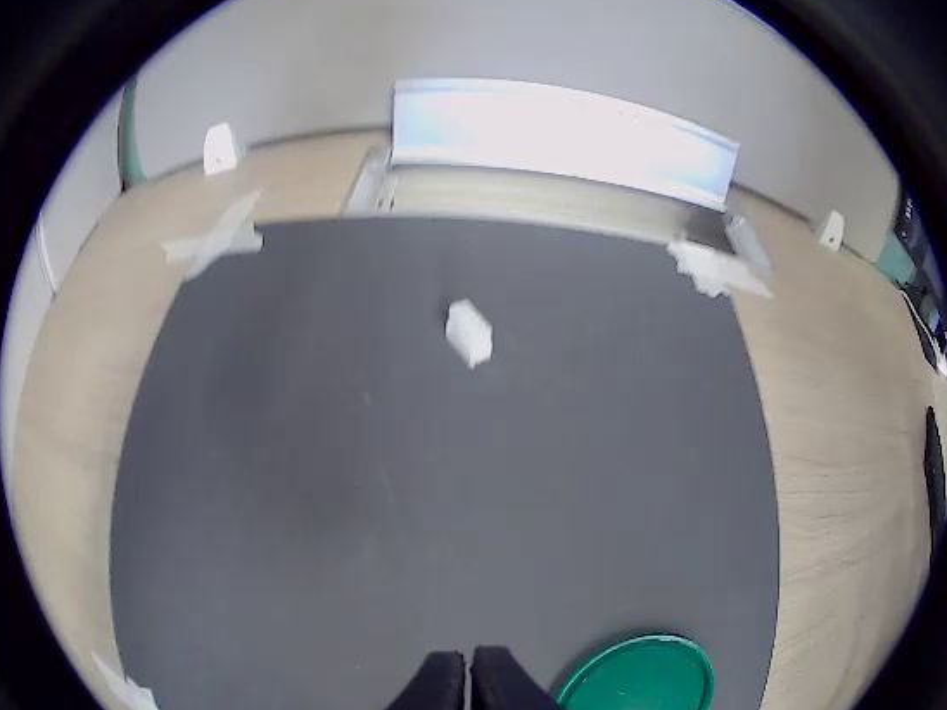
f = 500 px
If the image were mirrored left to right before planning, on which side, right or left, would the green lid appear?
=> left
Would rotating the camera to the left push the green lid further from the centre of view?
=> yes
